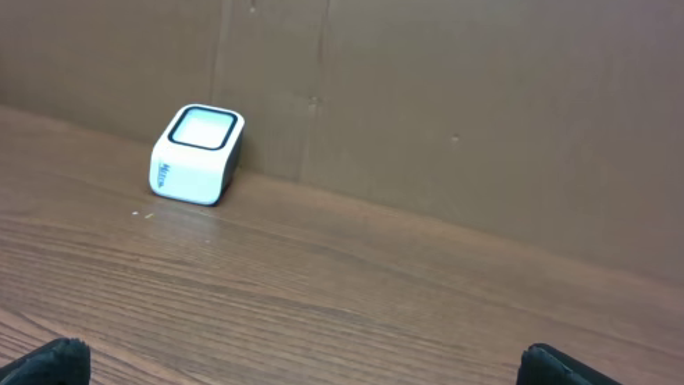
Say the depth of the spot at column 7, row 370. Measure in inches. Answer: about 2.8 inches
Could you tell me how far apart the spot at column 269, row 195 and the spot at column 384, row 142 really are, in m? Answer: about 0.171 metres
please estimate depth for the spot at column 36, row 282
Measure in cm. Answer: about 35.5 centimetres
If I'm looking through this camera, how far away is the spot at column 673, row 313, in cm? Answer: about 53.2 centimetres
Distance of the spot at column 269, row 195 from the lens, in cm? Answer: about 59.9 centimetres
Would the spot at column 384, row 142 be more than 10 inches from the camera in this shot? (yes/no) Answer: yes
